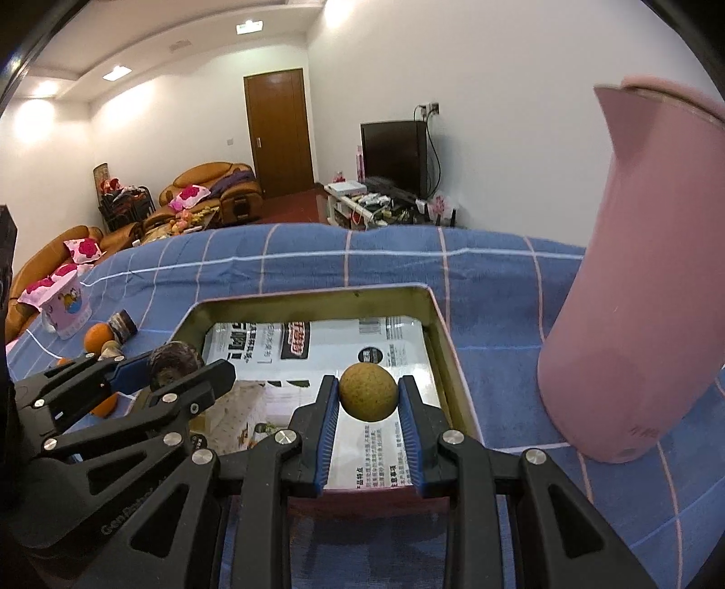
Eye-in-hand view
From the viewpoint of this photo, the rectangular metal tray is 22 centimeters away.
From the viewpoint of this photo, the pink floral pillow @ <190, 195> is 271 centimeters away.
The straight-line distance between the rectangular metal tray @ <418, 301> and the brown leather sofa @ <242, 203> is 325 centimeters.
